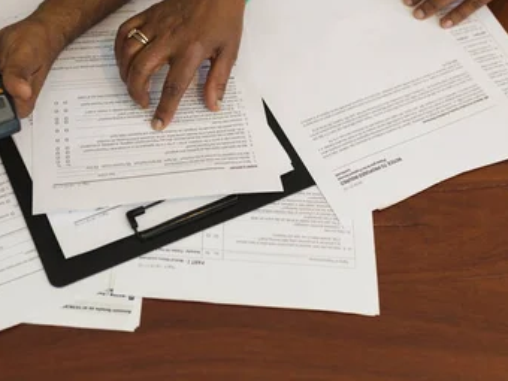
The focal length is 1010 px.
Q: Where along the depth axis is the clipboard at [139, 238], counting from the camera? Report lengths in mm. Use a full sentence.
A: The distance between the lens and the clipboard at [139, 238] is 828 millimeters.
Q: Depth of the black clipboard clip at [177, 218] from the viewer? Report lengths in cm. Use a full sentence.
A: Relative to the camera, the black clipboard clip at [177, 218] sits at a depth of 84.0 centimeters.
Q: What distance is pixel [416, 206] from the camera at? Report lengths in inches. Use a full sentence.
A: Looking through the camera, pixel [416, 206] is about 33.8 inches away.
